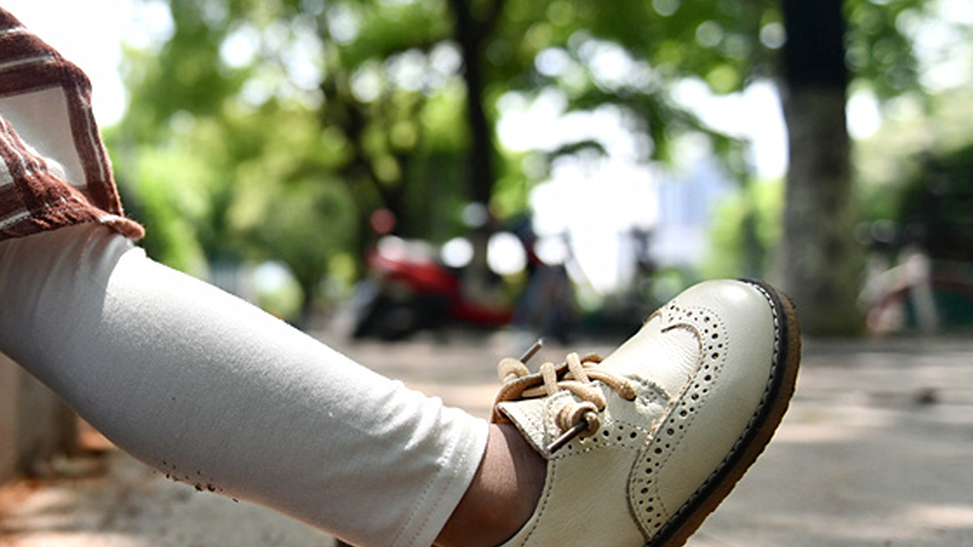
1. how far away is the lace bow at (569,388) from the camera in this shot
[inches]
Approx. 23.4in
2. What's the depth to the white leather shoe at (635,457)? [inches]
Approx. 22.9in
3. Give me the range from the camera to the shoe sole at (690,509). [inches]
Approx. 22.9in
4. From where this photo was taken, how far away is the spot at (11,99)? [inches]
Approx. 23.9in
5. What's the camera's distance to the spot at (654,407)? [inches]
Approx. 23.1in
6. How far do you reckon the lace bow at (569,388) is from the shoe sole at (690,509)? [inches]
Approx. 2.5in
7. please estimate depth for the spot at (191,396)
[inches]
Approx. 22.1in
